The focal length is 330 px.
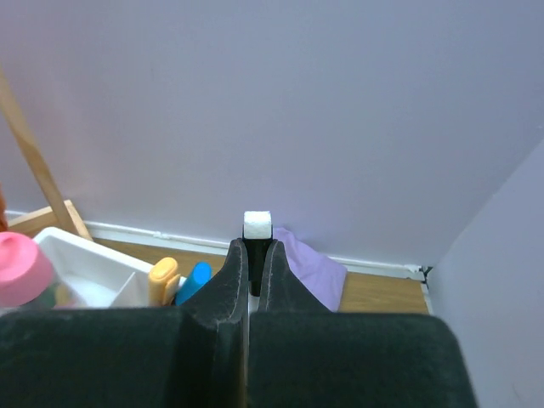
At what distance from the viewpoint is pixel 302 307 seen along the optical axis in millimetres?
79

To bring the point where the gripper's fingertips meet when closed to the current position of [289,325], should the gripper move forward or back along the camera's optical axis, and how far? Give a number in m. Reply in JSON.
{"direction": "back", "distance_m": 0.116}

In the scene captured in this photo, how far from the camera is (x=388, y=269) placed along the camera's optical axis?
0.672 metres

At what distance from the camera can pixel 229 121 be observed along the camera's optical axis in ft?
1.570

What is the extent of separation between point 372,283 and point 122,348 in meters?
0.650

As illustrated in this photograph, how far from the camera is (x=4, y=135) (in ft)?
1.734

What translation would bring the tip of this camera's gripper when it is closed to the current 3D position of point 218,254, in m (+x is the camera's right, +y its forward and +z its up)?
(-0.103, 0.498, -0.075)

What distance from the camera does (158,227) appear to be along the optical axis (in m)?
0.657

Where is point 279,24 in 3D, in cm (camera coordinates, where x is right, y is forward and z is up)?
(0.6, 38.2, 20.9)

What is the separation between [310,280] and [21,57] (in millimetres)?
530

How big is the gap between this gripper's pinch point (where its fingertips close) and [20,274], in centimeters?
17.6

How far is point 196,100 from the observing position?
0.458 meters

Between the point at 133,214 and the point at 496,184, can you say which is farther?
the point at 133,214

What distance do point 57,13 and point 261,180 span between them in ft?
1.121

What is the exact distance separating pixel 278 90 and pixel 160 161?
22.9 cm

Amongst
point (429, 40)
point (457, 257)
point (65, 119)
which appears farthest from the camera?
point (457, 257)

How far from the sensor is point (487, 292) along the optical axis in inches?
20.82

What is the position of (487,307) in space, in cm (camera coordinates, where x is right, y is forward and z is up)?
(33.9, 52.5, -16.1)

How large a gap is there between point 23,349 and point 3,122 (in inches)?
25.04

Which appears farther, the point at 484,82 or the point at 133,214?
the point at 133,214

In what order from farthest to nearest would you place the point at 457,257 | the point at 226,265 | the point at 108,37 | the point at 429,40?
1. the point at 457,257
2. the point at 108,37
3. the point at 429,40
4. the point at 226,265

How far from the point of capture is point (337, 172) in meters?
0.528

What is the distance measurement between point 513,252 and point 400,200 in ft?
0.581

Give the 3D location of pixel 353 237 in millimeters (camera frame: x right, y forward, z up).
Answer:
(150, 636, -61)

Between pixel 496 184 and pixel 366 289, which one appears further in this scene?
pixel 366 289

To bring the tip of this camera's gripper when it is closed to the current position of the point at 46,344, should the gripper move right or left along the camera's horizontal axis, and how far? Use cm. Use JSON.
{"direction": "left", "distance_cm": 1.6}

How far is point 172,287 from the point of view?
25.2cm
